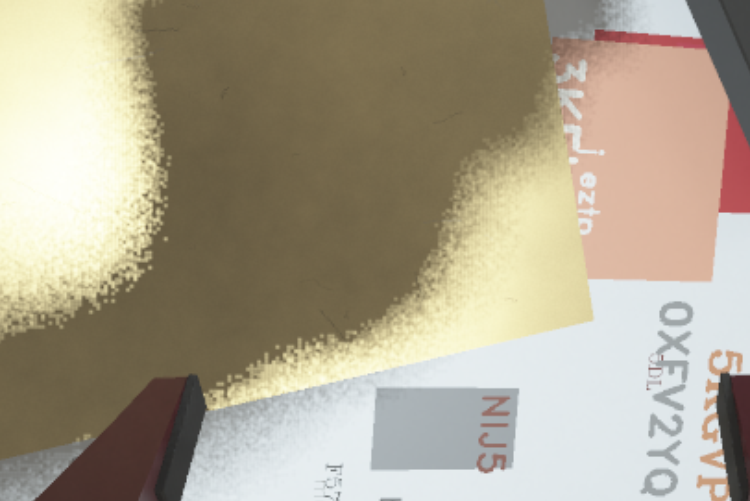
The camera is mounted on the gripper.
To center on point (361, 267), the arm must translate left.
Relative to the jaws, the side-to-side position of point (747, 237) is 81 mm to the right.
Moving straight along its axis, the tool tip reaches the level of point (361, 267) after 150 mm.
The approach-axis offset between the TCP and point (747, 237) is 177 mm.
